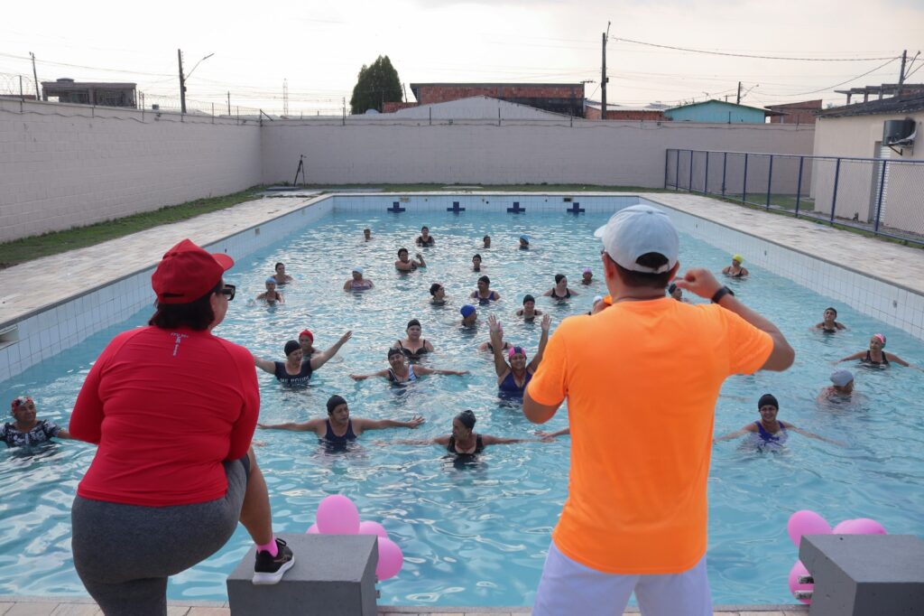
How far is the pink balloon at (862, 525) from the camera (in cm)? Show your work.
Edges: (832, 531), (885, 530)
Actual span ≈ 27.6 cm
Apparent span = √((885 − 832)² + (531 − 530)²) = 53 px
Focal length ≈ 770 px
Distance = focal length × actual span ÷ apparent span = 770 × 27.6 ÷ 53 = 401.0 cm
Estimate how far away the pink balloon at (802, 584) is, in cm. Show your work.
Edges: (791, 569), (810, 601)
Actual span ≈ 19.2 cm
Apparent span = √((810 − 791)² + (601 − 569)²) = 37 px
Distance = focal length × actual span ÷ apparent span = 770 × 19.2 ÷ 37 = 399.6 cm
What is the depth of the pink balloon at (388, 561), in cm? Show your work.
Edges: (387, 537), (386, 580)
Actual span ≈ 22.1 cm
Apparent span = √((387 − 386)² + (580 − 537)²) = 43 px
Distance = focal length × actual span ÷ apparent span = 770 × 22.1 ÷ 43 = 395.7 cm
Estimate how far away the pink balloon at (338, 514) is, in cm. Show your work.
Edges: (315, 514), (359, 514)
Actual span ≈ 22.1 cm
Apparent span = 359 − 315 = 44 px
Distance = focal length × actual span ÷ apparent span = 770 × 22.1 ÷ 44 = 386.8 cm
